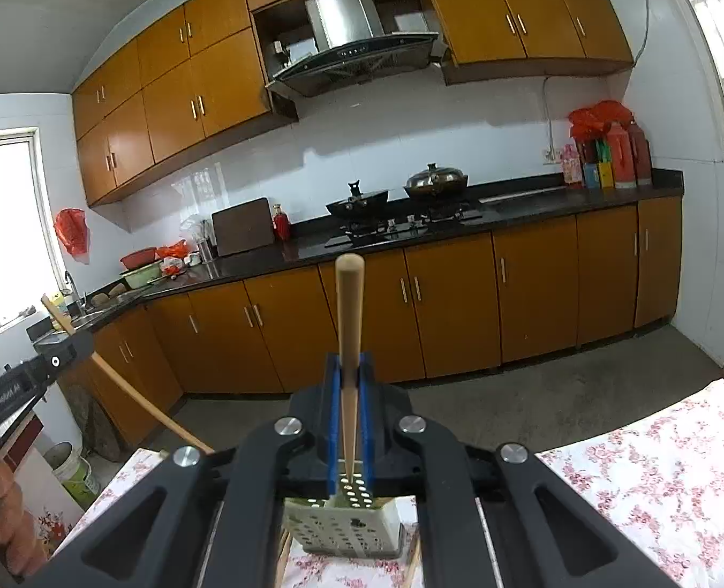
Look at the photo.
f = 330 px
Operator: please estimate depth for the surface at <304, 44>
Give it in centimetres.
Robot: 153.0 centimetres
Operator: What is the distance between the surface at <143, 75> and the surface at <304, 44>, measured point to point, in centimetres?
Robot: 102.2 centimetres
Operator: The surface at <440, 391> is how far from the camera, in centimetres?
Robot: 153.3 centimetres
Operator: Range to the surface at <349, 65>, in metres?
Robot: 1.297 metres
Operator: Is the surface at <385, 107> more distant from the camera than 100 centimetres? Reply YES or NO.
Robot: YES
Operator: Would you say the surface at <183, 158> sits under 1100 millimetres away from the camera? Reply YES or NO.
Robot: NO
